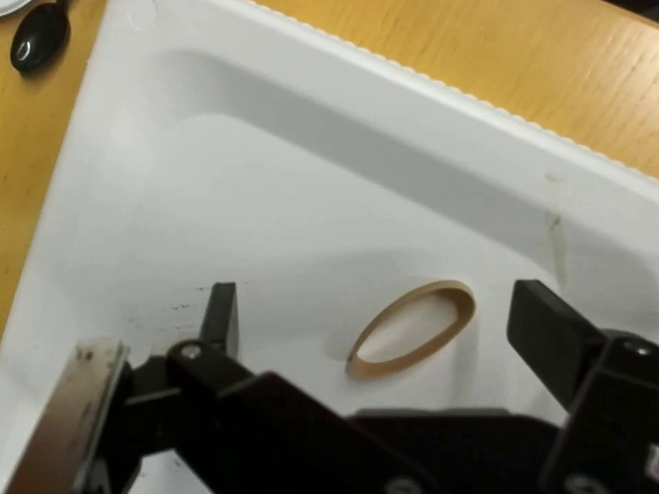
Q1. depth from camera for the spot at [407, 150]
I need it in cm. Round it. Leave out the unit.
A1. 19

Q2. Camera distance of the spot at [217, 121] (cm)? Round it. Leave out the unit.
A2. 20

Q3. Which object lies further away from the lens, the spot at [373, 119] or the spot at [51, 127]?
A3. spot at [51, 127]

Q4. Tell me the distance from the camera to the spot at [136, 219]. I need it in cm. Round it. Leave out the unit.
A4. 22

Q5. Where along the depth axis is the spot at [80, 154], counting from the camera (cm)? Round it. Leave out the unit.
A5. 21

